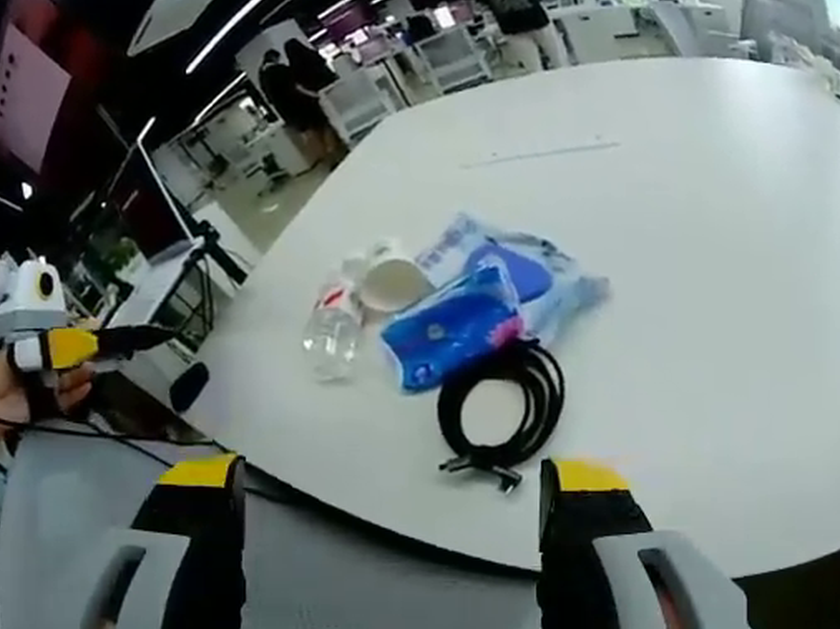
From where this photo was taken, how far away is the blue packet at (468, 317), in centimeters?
Approximately 32.8 centimeters.
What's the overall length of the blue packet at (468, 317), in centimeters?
Approximately 13.9 centimeters.
